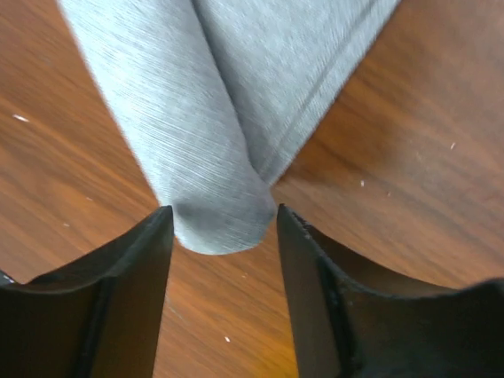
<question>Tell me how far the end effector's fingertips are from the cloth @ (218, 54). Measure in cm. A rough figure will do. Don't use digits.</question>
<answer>Seven centimetres.</answer>
